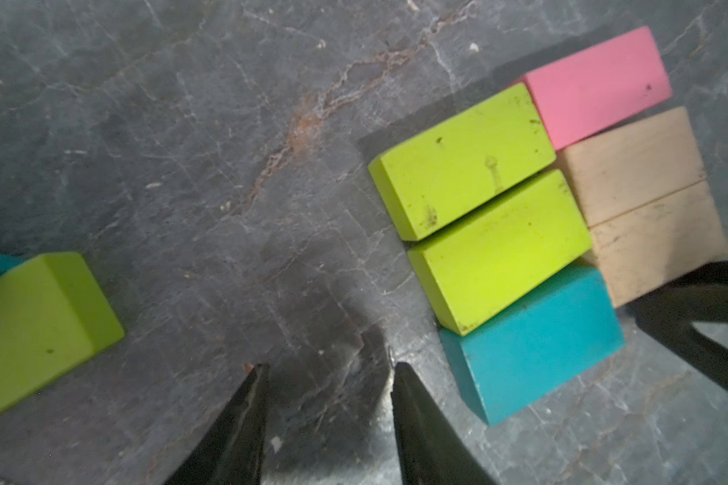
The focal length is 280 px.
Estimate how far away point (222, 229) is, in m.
0.097
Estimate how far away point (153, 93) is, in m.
0.095
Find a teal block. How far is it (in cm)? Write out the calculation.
Position in the image: (558, 330)
Opposite edges: (457, 382), (611, 305)
Size in pixels = √((611 - 457)² + (382 - 305)²) = 172 px
Real size ≈ 6.2 cm
Distance from the camera = focal length × real size / size in pixels = 280 × 6.2 / 172 = 10.1 cm
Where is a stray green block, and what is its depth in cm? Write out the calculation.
Position in the image: (435, 176)
Opposite edges: (442, 122), (484, 202)
Size in pixels = √((484 - 442)² + (202 - 122)²) = 90 px
Real size ≈ 2.9 cm
Distance from the camera = focal length × real size / size in pixels = 280 × 2.9 / 90 = 9.0 cm
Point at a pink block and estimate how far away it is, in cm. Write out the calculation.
Position in the image: (595, 87)
Opposite edges: (583, 50), (616, 123)
Size in pixels = √((616 - 583)² + (123 - 50)²) = 80 px
Real size ≈ 2.9 cm
Distance from the camera = focal length × real size / size in pixels = 280 × 2.9 / 80 = 10.2 cm
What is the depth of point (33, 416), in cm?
8.5
